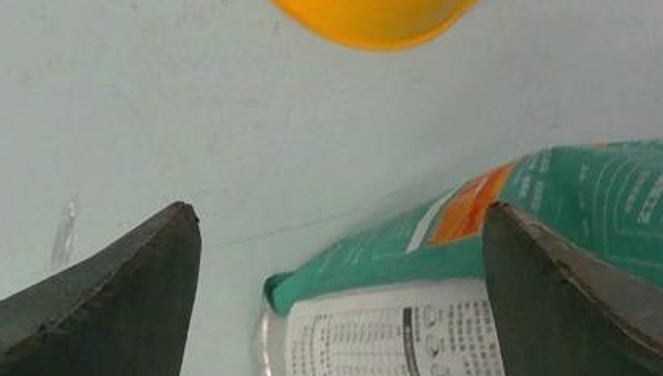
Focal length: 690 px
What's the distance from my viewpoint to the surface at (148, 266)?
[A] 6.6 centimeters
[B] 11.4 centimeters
[B]
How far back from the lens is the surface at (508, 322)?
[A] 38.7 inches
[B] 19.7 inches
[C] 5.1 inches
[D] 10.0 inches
[C]
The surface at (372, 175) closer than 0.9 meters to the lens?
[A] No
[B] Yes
[B]
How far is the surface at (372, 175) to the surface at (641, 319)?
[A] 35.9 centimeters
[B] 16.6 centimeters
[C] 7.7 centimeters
[A]
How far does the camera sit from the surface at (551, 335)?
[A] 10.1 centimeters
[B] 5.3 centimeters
[A]
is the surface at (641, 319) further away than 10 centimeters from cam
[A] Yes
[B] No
[B]
